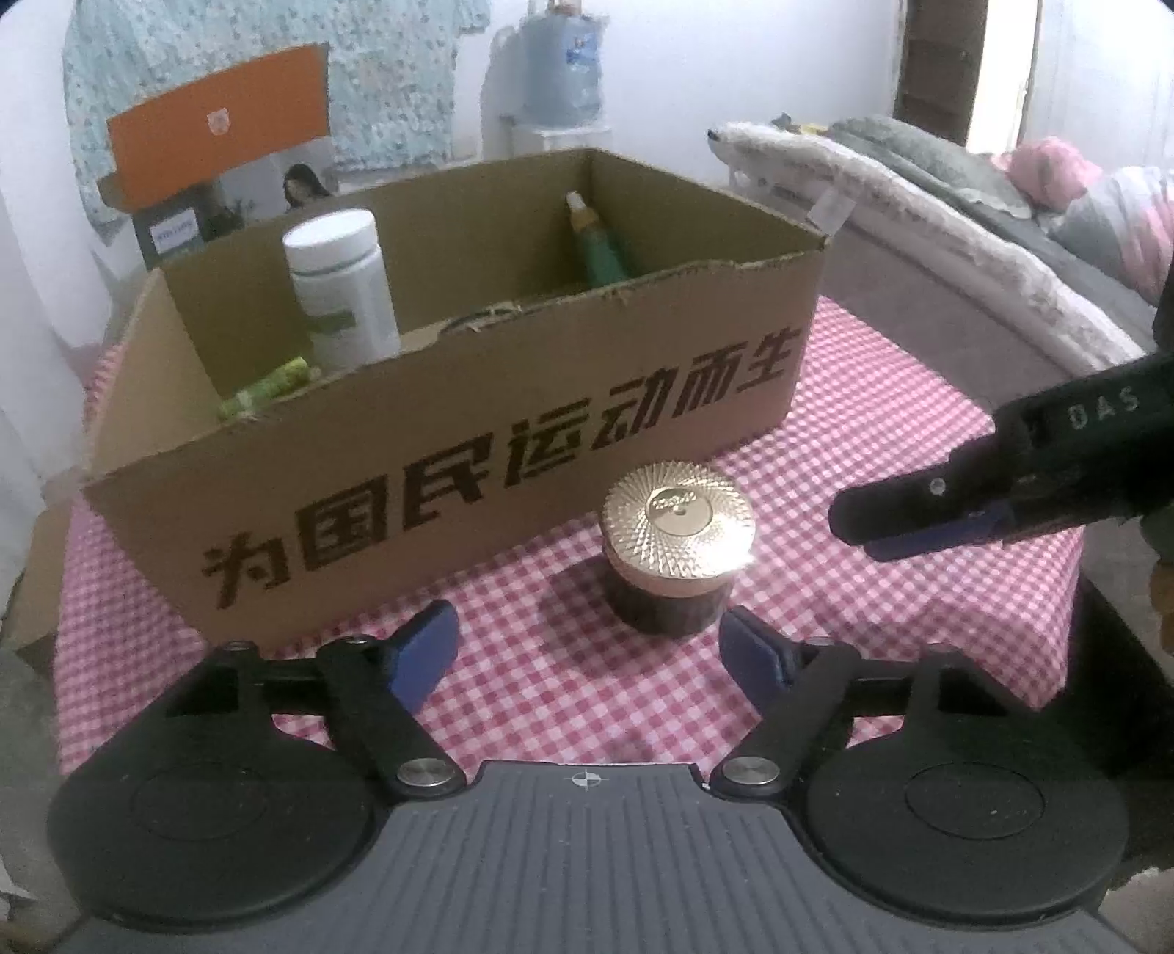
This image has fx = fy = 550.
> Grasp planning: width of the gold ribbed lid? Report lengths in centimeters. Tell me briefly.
Somewhere near 5.5 centimeters.
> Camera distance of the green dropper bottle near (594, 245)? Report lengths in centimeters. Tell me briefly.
Around 34.3 centimeters.
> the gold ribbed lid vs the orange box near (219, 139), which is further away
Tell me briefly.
I'd go with the orange box.
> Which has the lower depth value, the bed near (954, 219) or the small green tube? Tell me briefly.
The small green tube sits closer.
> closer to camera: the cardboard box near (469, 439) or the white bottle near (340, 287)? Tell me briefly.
The cardboard box is nearer the lens.
